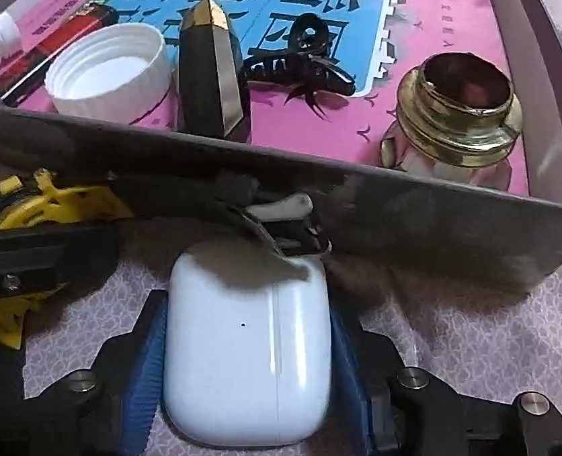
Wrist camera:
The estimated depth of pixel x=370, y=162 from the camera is 5 inches.
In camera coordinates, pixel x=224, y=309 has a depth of 4 inches.
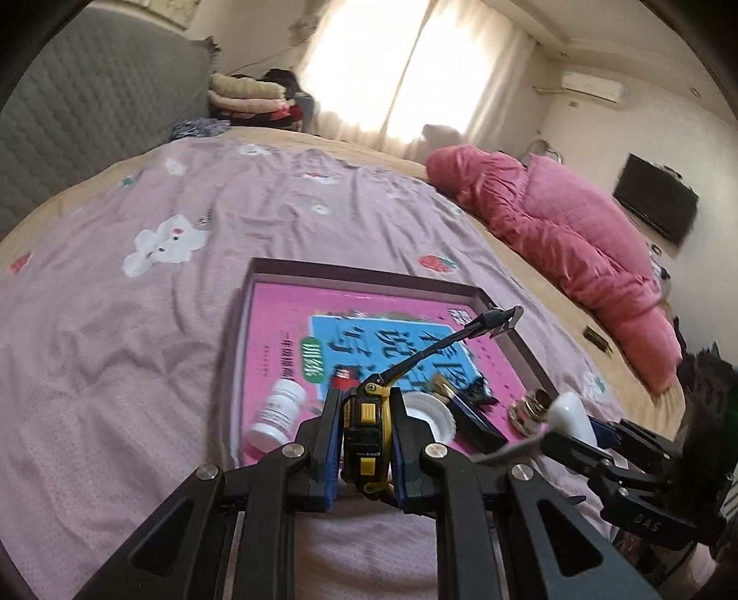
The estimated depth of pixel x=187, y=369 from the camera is 7 inches.
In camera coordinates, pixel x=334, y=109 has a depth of 83 inches.
